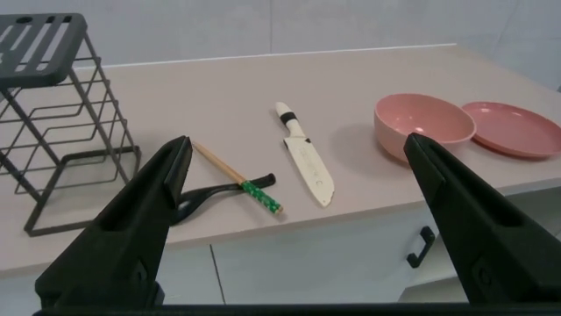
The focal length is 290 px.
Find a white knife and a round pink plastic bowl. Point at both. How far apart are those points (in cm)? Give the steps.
White knife: pixel (314, 172), depth ≈ 43.6 cm
Round pink plastic bowl: pixel (409, 113), depth ≈ 50.8 cm
Gap in the image plane ≈ 20.5 cm
Depth gap = 50.8 − 43.6 = 7.2 cm
Total distance = √(gap in the image plane² + depth gap²) = √(20.5² + 7.2²) = 21.7 cm
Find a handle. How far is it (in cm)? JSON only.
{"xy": [427, 235], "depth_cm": 48.2}
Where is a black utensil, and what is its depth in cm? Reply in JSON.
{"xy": [191, 198], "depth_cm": 37.3}
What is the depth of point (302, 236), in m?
0.410
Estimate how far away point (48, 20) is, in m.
0.339
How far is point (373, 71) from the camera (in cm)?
76.4
